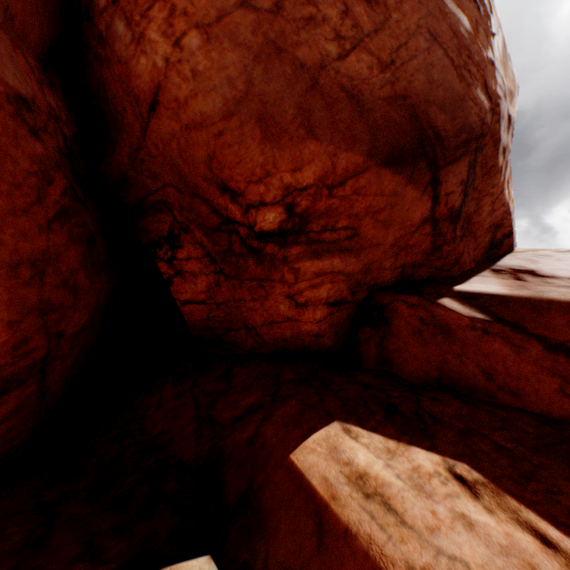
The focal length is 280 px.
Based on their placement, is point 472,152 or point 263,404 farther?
point 472,152

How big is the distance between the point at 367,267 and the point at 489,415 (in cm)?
336

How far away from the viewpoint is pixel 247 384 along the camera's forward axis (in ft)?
19.1

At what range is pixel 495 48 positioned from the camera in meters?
6.58

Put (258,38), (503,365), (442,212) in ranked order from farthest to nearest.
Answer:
1. (442,212)
2. (503,365)
3. (258,38)

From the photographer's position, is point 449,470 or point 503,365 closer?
point 449,470

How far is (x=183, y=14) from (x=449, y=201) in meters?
5.90

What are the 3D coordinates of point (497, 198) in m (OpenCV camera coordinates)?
(5.61, -2.29, 7.52)

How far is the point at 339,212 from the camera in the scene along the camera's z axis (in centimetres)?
526

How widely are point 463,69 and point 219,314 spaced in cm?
718

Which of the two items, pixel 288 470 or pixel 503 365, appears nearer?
pixel 288 470

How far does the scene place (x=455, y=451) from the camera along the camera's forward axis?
4.09 meters

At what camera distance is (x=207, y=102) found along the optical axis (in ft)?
15.1

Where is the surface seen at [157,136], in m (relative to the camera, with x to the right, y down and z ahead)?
(-2.46, -2.86, 5.50)

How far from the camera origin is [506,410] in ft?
15.4

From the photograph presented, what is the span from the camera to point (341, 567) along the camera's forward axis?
10.2 ft

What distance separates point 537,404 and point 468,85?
19.6 feet

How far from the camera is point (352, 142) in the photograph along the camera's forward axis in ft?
16.9

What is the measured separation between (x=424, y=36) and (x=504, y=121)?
306cm

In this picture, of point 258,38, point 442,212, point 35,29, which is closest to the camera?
point 35,29

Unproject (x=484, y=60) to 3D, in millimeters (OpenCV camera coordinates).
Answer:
(4218, -4765, 6039)

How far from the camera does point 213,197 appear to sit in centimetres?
559

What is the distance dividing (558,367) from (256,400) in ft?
17.1
